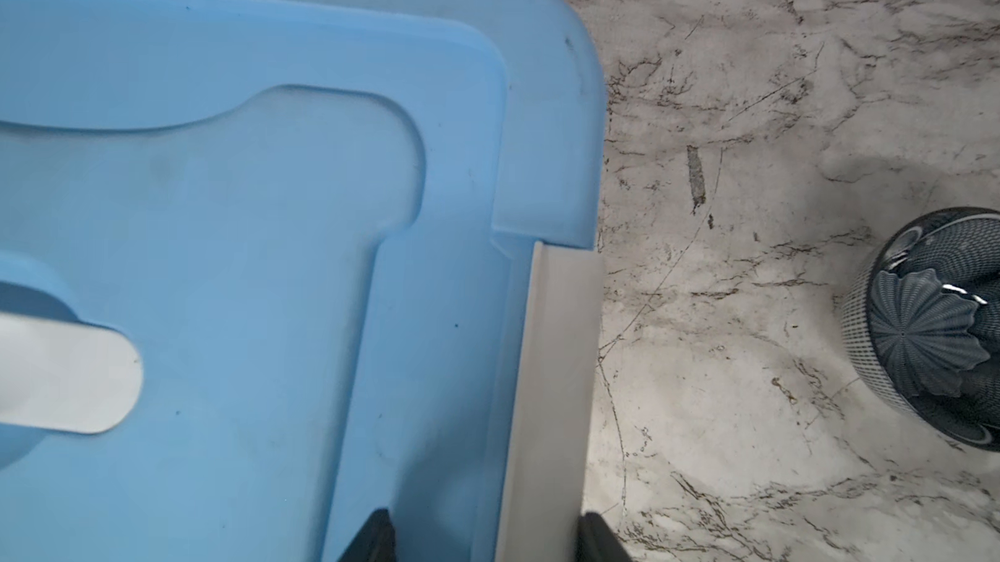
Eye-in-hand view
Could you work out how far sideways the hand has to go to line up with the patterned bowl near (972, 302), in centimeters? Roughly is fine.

Close to 29 cm right.

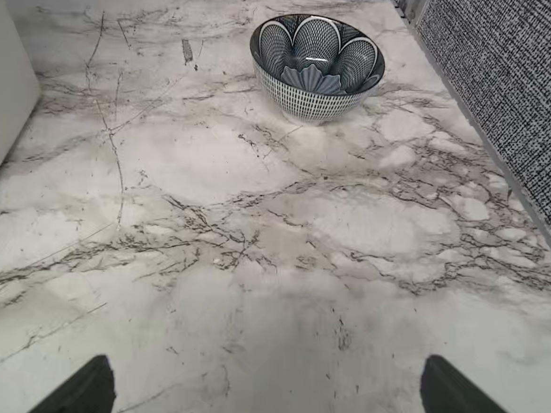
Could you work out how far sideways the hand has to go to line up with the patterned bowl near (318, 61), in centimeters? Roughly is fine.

Close to 5 cm right.

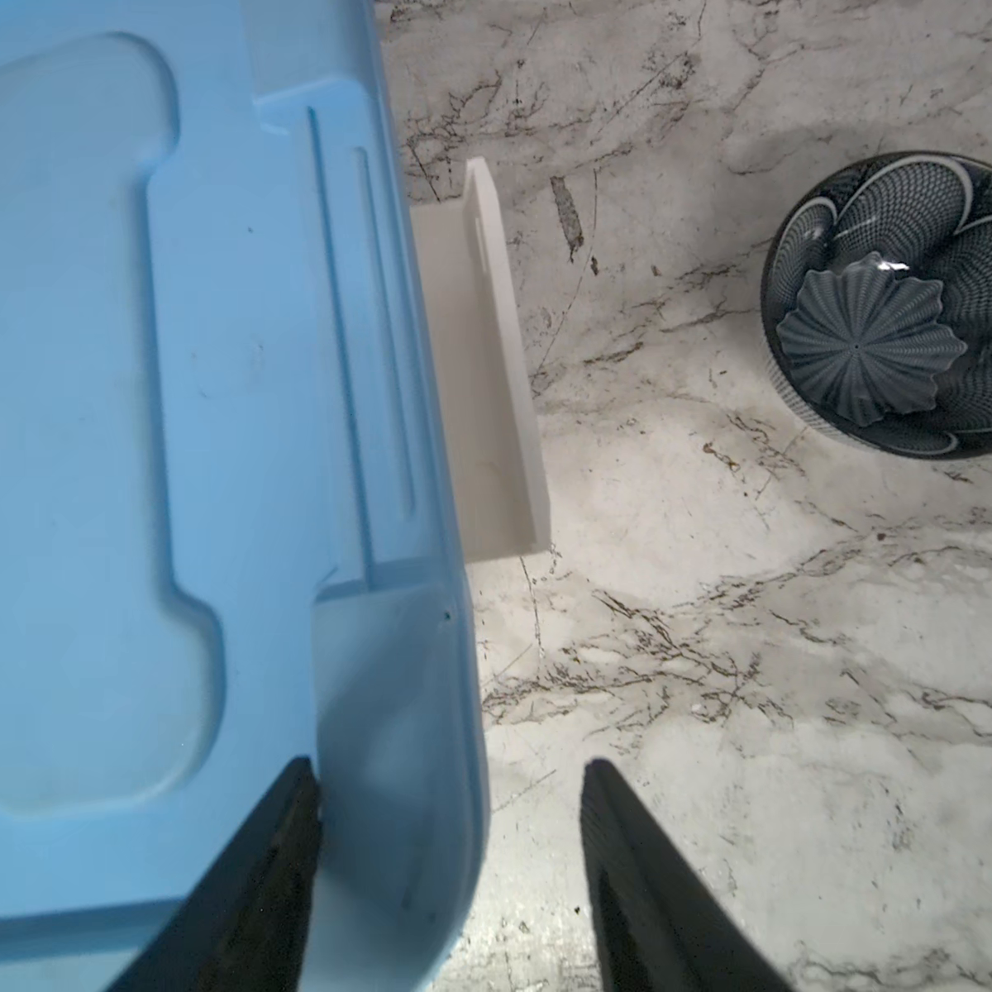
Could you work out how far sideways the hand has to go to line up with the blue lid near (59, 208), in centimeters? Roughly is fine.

Close to 9 cm left.

